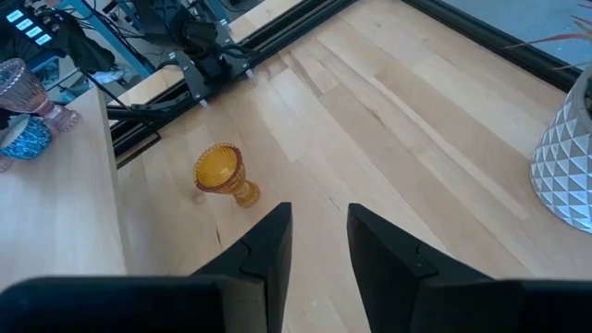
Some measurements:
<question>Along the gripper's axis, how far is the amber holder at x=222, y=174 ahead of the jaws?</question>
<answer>About 9.9 inches.</answer>
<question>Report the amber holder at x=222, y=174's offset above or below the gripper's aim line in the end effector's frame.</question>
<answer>Down by 3.4 inches.</answer>
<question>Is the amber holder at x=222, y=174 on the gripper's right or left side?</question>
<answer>left</answer>
